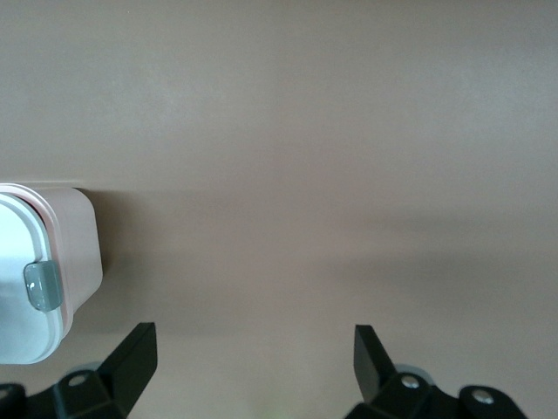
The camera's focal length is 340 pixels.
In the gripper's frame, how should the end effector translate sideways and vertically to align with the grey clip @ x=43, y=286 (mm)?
Left by 298 millimetres, then down by 71 millimetres
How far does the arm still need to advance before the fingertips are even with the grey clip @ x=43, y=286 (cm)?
26.9 centimetres
